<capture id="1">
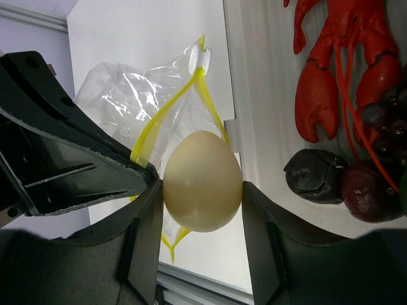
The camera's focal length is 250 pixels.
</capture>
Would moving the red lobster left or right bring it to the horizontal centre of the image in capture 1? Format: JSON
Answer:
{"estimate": "left"}
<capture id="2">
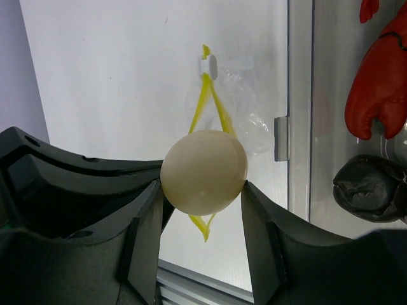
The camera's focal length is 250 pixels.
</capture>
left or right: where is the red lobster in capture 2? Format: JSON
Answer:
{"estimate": "right"}
